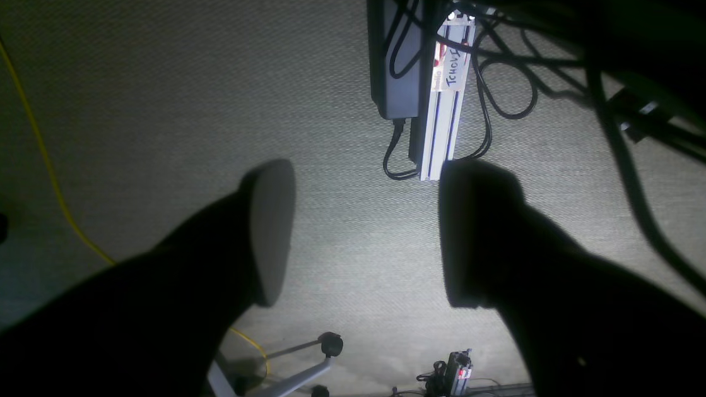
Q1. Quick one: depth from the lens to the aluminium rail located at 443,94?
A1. 55.2 centimetres

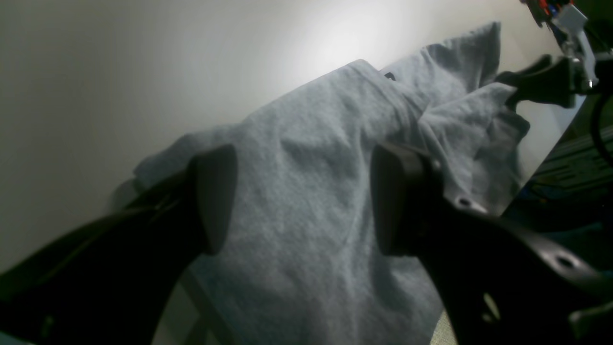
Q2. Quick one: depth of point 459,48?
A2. 36.8 centimetres

